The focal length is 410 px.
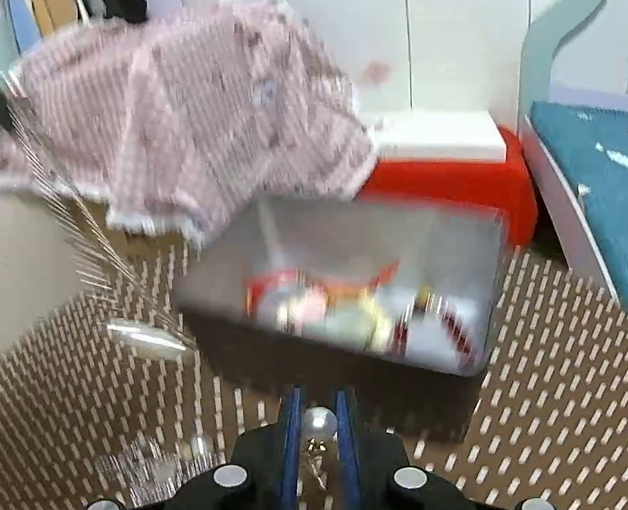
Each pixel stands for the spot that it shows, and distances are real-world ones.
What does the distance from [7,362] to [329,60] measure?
1.061 metres

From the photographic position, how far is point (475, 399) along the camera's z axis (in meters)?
0.146

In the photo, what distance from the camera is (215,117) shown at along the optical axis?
0.831 meters

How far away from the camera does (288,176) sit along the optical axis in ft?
3.664

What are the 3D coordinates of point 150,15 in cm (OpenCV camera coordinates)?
(-55.4, -83.5, 117.5)

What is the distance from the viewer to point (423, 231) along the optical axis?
21.6 centimetres

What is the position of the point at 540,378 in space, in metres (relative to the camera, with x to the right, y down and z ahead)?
(0.121, 0.063, 0.189)

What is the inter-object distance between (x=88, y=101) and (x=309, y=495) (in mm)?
832

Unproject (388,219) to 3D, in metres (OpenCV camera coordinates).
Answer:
(0.040, -0.019, 0.221)

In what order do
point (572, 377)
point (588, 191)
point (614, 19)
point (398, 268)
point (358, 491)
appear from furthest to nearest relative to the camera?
point (614, 19) > point (588, 191) > point (398, 268) > point (572, 377) > point (358, 491)

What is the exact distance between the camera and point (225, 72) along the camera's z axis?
0.858 m

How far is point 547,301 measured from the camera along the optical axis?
228mm

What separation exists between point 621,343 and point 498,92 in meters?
1.280

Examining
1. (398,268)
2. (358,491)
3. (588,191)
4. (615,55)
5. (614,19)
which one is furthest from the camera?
(615,55)

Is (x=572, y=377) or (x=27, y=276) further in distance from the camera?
(x=27, y=276)

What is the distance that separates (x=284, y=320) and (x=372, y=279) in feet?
0.195

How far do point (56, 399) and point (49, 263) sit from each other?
0.854 meters

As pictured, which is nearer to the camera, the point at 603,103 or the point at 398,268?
the point at 398,268

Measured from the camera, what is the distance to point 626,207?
28.42 inches

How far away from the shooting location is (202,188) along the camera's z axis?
0.757 meters

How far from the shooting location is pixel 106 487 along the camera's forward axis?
0.175 metres

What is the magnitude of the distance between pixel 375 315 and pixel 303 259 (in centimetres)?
6.0

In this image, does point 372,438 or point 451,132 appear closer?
point 372,438
